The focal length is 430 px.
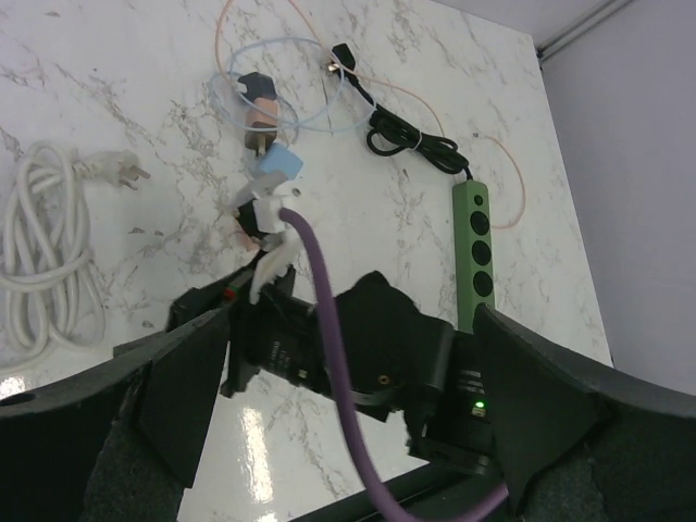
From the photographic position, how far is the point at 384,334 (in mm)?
211

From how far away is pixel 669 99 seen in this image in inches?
28.84

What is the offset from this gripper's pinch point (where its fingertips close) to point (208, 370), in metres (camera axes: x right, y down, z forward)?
(-0.042, 0.014, -0.022)

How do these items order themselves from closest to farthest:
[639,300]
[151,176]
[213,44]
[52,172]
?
[52,172] < [151,176] < [213,44] < [639,300]

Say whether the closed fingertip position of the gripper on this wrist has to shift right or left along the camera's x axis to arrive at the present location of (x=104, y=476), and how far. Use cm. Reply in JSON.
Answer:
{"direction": "left", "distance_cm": 4.3}

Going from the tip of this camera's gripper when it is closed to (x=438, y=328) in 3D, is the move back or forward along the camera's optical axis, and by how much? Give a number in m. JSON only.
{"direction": "forward", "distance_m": 0.063}

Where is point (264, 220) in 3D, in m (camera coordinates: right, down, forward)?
(-0.051, -0.024, 0.244)

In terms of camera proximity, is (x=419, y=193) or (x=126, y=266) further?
(x=419, y=193)

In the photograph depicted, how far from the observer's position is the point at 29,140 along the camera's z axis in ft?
1.26

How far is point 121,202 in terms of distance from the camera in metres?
0.41

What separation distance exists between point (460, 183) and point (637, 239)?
394 mm

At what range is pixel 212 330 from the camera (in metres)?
0.13

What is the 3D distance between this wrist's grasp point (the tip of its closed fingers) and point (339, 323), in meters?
0.07

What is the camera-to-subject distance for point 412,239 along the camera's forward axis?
0.59 m

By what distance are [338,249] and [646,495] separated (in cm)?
46.9

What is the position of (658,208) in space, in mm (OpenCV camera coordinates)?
(547, -98, 758)

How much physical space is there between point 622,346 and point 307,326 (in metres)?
0.79

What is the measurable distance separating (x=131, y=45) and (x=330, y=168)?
0.25m

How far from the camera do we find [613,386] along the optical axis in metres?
0.08

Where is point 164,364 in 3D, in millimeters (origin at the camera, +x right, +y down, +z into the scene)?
(-44, 24, 98)

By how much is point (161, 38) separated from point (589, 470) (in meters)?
0.55

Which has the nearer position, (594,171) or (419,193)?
(419,193)

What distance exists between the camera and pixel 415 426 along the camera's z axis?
25.9 centimetres

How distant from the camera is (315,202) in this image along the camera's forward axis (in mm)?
523

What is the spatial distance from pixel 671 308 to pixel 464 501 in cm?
52.4

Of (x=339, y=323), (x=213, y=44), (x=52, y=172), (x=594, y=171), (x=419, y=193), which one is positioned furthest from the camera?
(x=594, y=171)

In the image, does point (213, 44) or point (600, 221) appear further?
point (600, 221)
